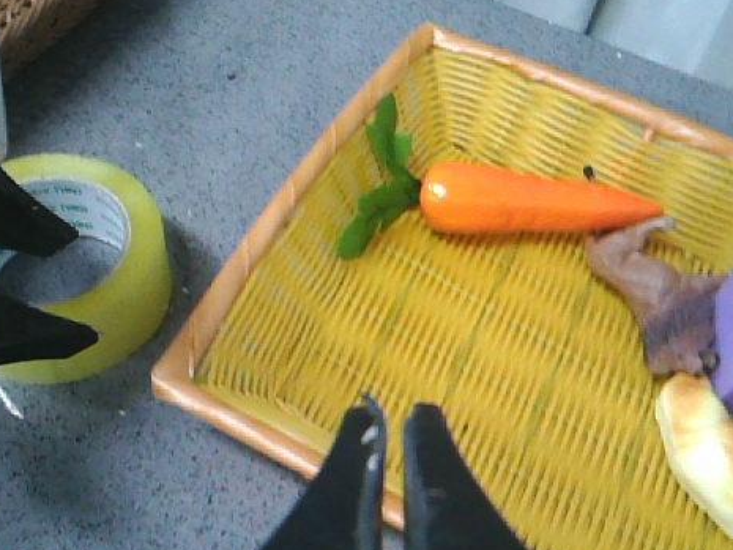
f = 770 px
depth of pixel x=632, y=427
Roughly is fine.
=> approximately 39 centimeters
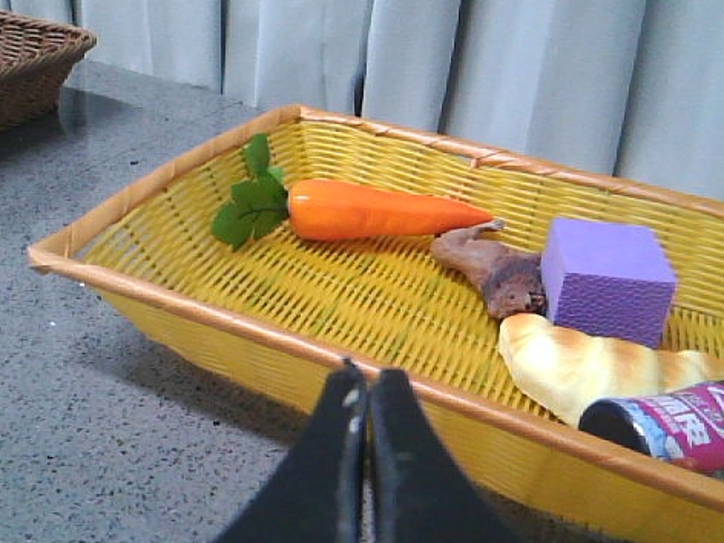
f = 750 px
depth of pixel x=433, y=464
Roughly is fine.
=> approximately 9 centimeters
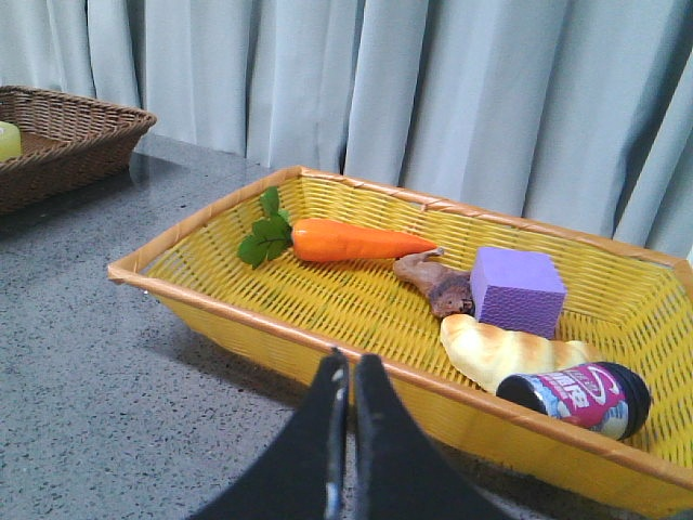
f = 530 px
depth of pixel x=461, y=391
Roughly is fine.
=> approximately 27 centimeters
